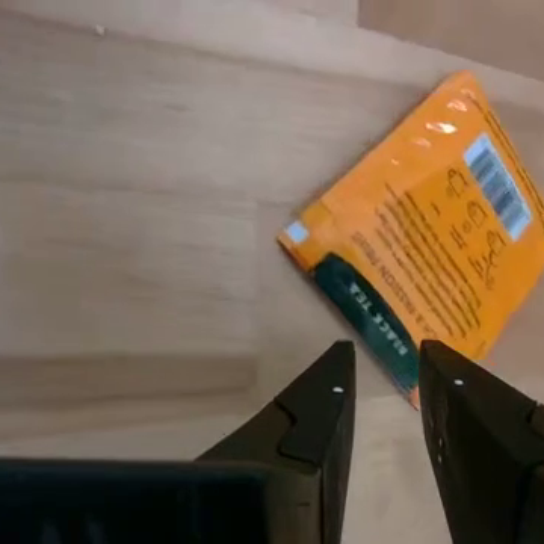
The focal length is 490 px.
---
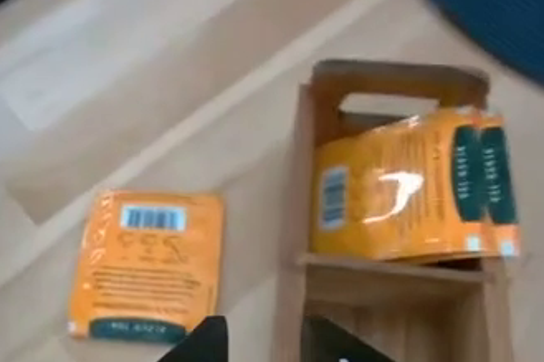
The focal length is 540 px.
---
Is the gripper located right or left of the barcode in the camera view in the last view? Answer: right
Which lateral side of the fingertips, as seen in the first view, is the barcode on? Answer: right
